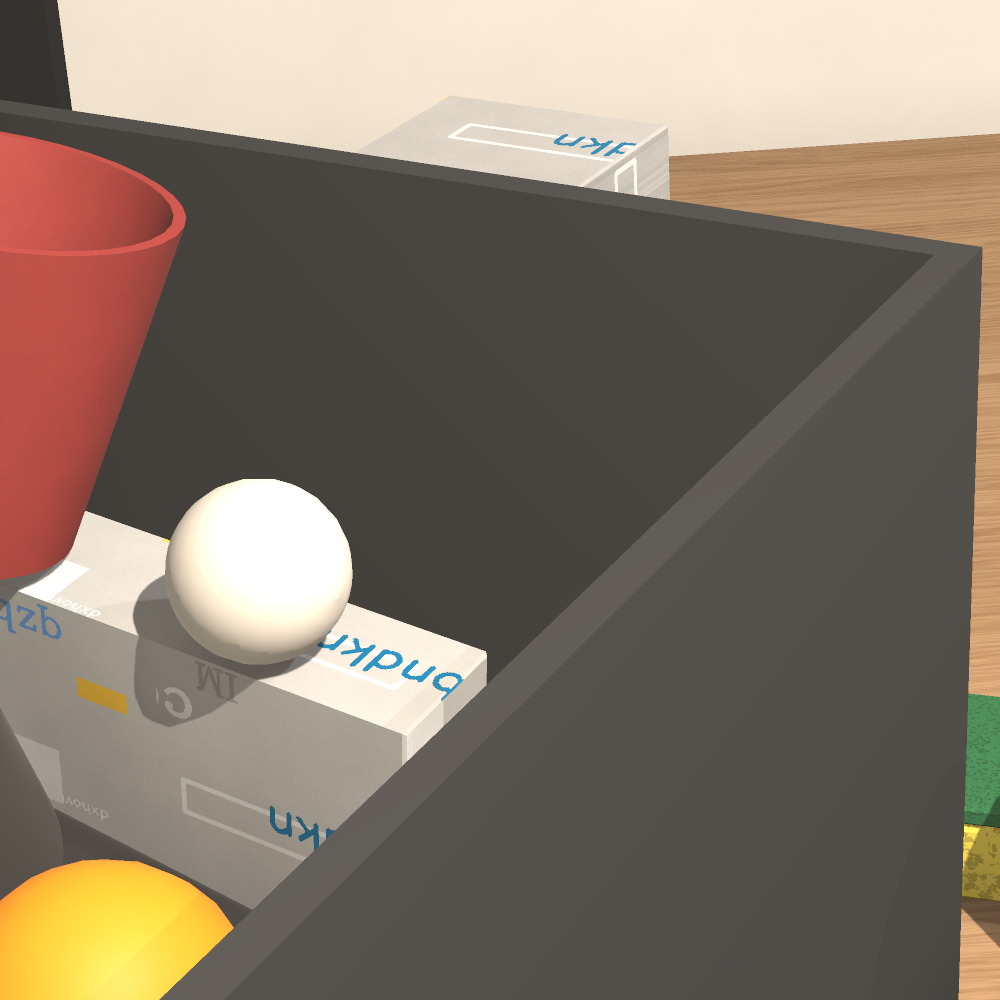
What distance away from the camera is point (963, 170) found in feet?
4.146

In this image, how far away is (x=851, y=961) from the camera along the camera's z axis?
0.624 metres

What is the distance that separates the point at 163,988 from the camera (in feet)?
1.730

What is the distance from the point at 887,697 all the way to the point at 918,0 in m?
0.730

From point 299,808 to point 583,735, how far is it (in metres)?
0.166

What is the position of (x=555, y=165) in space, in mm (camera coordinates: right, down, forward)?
(15, -93, 735)

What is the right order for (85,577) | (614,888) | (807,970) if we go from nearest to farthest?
(614,888)
(807,970)
(85,577)

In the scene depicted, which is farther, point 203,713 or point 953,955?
point 953,955

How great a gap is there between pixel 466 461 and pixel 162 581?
0.332ft

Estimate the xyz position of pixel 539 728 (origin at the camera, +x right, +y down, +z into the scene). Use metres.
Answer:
(0.007, 0.039, 0.452)

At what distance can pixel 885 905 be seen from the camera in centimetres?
63.9

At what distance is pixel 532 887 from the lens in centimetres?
46.2

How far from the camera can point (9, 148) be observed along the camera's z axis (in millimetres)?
654

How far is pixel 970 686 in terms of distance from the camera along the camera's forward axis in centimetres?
85.4

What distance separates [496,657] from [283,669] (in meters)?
0.128

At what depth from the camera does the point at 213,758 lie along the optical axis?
2.058 feet

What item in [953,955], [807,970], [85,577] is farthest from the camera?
[953,955]

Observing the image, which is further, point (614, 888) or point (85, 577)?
point (85, 577)

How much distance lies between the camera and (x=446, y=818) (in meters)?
0.428

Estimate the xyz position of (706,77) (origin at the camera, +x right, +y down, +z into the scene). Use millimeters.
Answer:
(100, -205, 1285)

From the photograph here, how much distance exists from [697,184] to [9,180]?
652 mm

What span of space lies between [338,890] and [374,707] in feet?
0.649

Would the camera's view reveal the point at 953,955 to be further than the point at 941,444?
Yes
